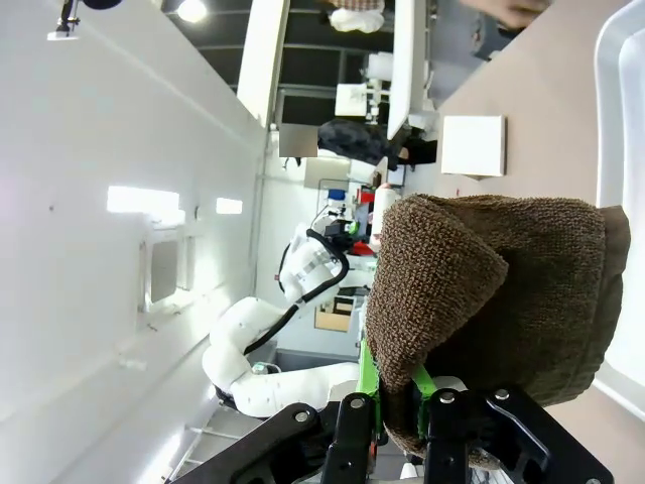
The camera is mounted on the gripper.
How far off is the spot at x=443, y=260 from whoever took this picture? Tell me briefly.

0.103 m.

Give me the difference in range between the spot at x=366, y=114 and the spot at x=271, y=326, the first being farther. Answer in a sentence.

My estimate is 3.593 m.

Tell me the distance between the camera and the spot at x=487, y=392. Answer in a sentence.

I'd estimate 0.094 m.

